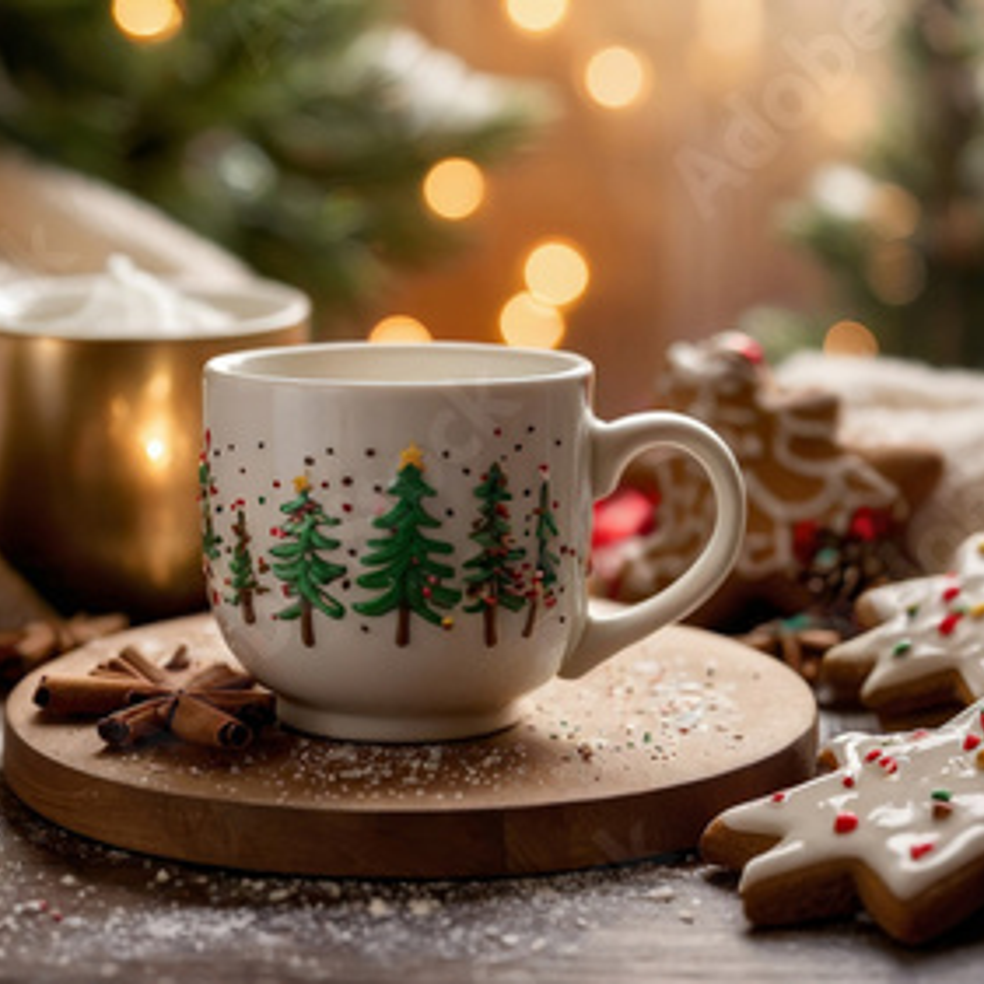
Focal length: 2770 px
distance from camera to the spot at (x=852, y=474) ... 77 centimetres
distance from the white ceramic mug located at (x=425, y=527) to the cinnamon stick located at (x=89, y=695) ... 10 centimetres
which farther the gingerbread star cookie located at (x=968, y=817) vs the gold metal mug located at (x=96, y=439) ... the gold metal mug
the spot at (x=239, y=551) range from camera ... 63 centimetres
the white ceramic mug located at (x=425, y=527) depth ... 61 centimetres
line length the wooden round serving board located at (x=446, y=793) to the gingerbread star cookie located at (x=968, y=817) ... 11 centimetres
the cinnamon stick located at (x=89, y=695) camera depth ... 65 centimetres
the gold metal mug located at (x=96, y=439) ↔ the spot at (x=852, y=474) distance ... 21 centimetres
